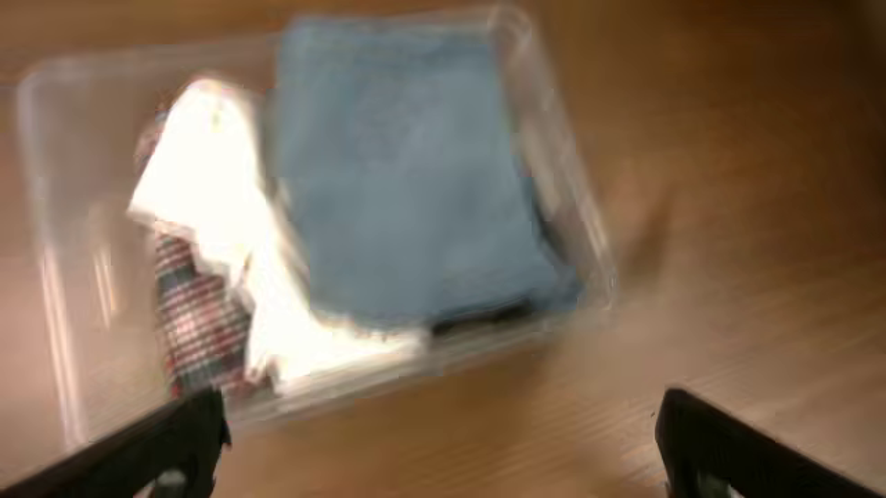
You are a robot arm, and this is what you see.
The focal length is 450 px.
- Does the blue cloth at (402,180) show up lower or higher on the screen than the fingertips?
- Higher.
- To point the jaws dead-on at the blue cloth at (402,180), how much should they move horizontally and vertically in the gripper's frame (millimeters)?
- Left: 32 mm; down: 29 mm.
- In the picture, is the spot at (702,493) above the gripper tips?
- No.
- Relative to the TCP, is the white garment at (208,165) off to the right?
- No.
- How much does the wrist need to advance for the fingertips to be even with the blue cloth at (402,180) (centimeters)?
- About 25.4 cm.
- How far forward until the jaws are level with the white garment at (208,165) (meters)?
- About 0.231 m.
